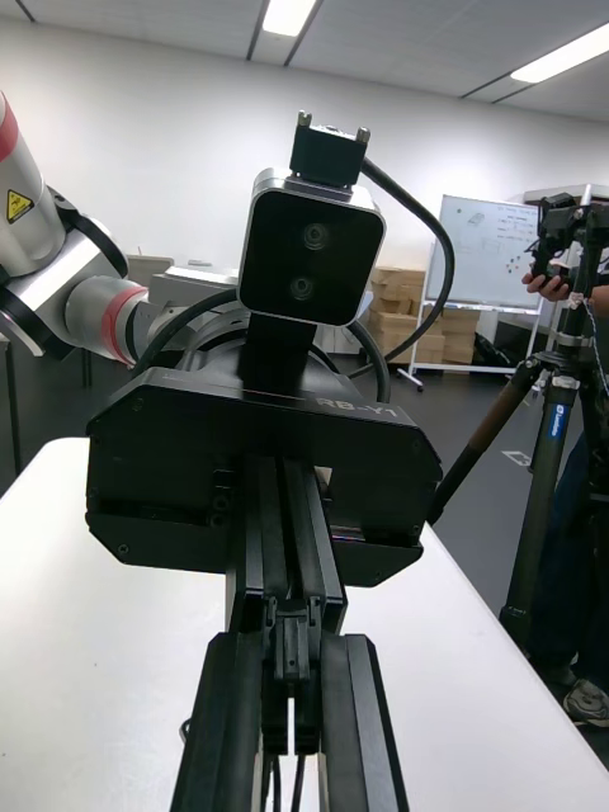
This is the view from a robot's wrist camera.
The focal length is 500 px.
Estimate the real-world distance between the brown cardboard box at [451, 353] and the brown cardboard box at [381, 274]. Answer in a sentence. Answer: My estimate is 41.3 inches.
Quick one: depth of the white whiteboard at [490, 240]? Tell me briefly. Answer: 178.7 inches from the camera.
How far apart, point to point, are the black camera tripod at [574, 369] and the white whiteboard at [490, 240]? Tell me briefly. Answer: About 162.5 inches apart.
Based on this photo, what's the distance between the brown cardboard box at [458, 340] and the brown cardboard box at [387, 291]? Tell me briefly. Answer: Around 33.9 inches.
